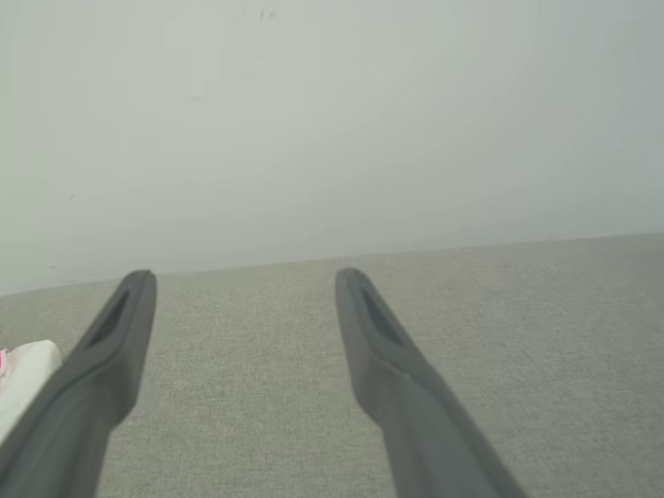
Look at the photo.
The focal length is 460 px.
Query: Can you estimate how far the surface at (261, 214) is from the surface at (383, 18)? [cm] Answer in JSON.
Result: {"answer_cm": 30.1}
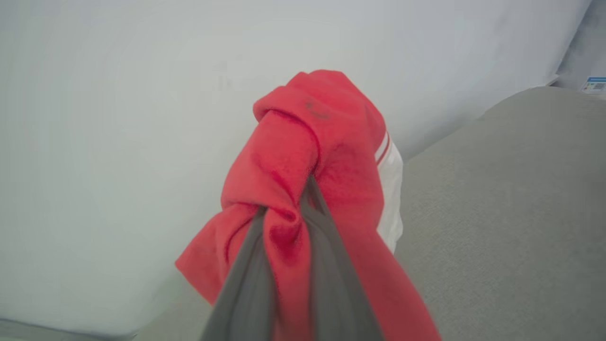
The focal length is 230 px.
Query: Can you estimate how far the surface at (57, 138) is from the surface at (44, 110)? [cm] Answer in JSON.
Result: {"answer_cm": 4.3}
